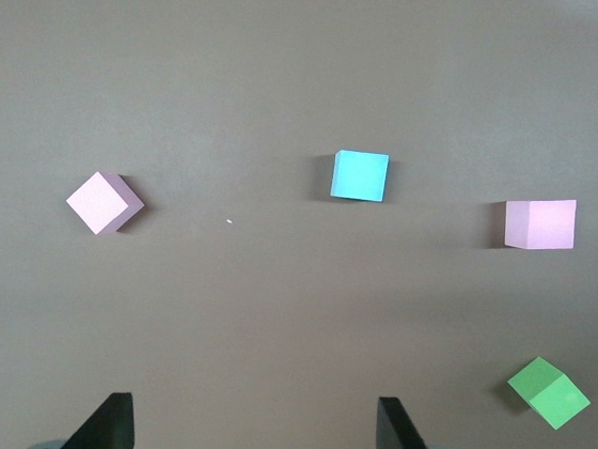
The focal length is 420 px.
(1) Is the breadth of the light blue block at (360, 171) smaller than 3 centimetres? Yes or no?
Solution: no
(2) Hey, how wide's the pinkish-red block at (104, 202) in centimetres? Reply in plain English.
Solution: In reality, the pinkish-red block at (104, 202) is 7.6 centimetres wide.
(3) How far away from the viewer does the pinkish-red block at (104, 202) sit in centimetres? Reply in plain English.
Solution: In camera coordinates, the pinkish-red block at (104, 202) has a depth of 54.1 centimetres.
